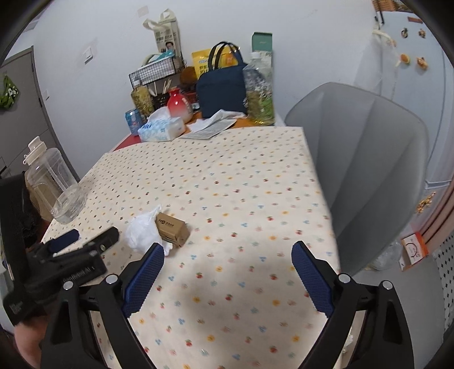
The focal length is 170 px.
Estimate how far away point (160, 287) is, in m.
0.19
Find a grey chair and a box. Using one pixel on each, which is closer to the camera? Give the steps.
Grey chair: pixel (369, 159), depth ≈ 33.6 cm
Box: pixel (172, 228), depth ≈ 21.7 cm
Comparison: 21.7 < 33.6
Closer: box
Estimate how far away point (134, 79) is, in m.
0.64
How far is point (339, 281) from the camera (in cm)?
6.3
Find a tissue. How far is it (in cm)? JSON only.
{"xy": [143, 232], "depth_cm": 21.4}
